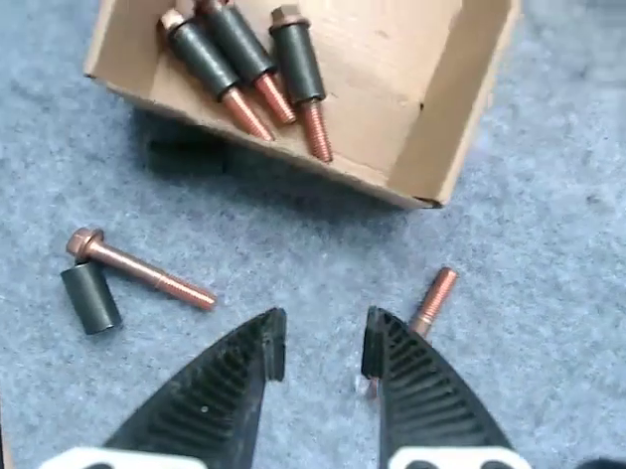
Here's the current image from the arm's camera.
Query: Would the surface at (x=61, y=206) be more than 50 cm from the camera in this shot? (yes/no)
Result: No.
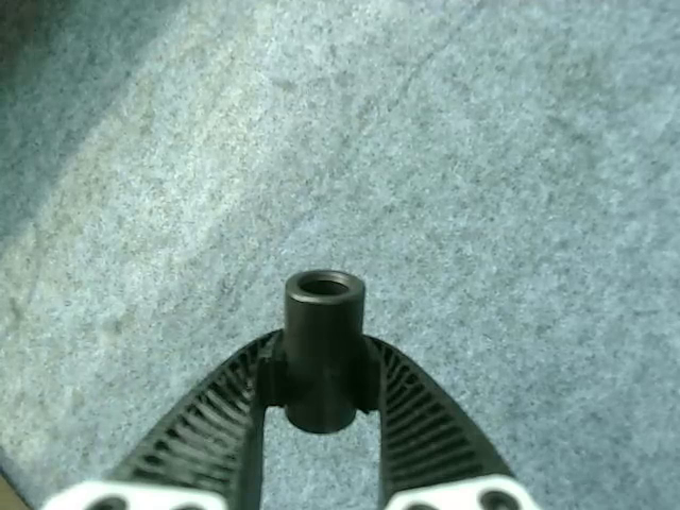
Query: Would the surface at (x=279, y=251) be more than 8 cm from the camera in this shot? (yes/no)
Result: Yes.
